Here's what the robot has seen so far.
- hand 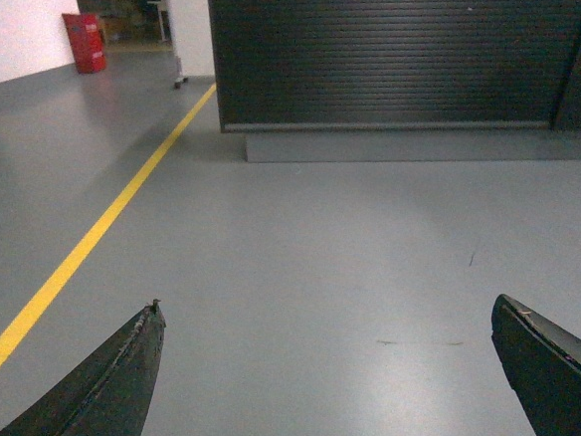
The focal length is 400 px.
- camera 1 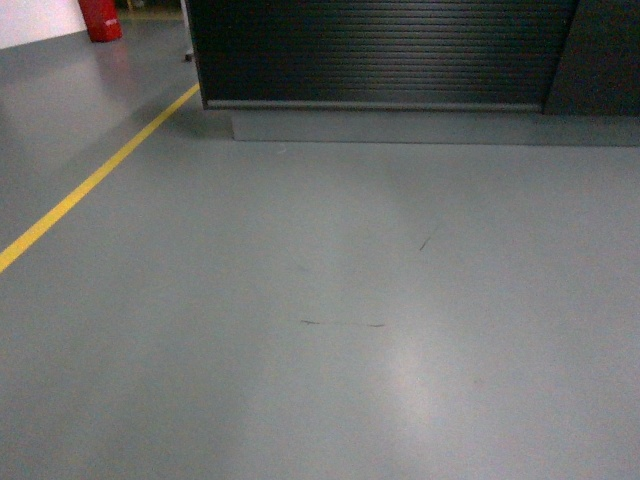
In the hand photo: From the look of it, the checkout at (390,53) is 1.54 m from the camera.
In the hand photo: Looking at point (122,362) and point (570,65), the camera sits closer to point (122,362).
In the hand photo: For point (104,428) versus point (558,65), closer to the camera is point (104,428).
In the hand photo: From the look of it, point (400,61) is 1.56 m from the camera.
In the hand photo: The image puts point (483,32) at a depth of 1.49 m.
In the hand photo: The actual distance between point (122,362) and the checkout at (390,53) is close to 1.66 m.
